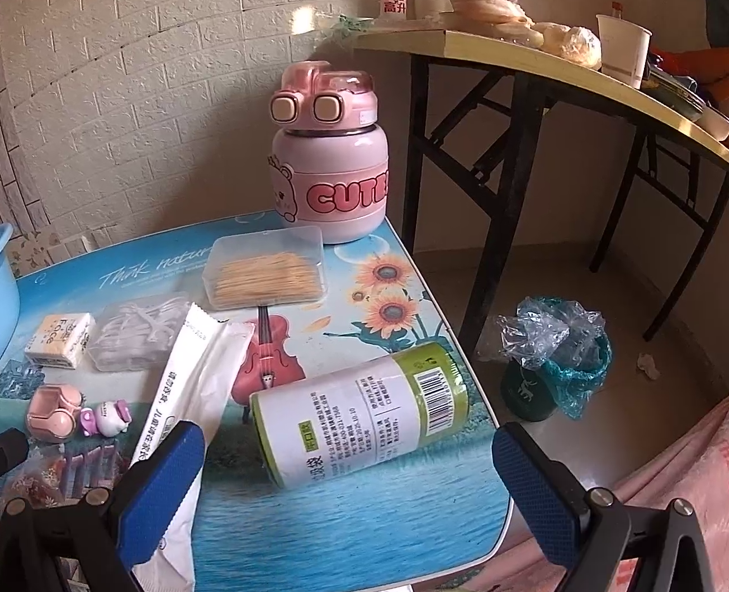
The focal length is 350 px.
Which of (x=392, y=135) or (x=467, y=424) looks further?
(x=392, y=135)

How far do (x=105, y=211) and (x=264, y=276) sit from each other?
840 mm

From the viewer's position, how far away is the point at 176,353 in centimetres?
18.2

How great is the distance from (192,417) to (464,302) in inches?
38.24

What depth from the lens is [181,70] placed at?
57.8 cm

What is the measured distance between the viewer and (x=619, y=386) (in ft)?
2.65

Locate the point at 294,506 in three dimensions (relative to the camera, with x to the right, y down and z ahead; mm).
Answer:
(-32, 99, 138)

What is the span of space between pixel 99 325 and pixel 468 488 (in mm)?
269

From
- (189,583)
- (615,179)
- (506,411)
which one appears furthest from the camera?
(615,179)

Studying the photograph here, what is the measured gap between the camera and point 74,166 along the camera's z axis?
0.62 m

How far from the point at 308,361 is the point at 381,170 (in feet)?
0.56

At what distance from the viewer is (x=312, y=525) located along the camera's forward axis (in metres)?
0.13

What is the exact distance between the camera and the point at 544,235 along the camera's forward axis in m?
1.15

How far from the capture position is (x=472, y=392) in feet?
0.62

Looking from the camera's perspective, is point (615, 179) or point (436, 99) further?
point (615, 179)

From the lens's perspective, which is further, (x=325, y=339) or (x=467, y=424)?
(x=325, y=339)

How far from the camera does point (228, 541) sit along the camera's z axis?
0.12 meters

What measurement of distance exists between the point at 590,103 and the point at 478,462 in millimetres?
451

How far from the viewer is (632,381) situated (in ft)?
2.68

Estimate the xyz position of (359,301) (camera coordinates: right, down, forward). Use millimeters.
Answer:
(-4, 4, 252)

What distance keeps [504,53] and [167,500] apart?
346mm

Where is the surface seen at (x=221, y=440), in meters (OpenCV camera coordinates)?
(-0.078, 0.078, 0.163)

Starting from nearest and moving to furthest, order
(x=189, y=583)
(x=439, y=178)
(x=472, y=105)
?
(x=189, y=583) < (x=472, y=105) < (x=439, y=178)
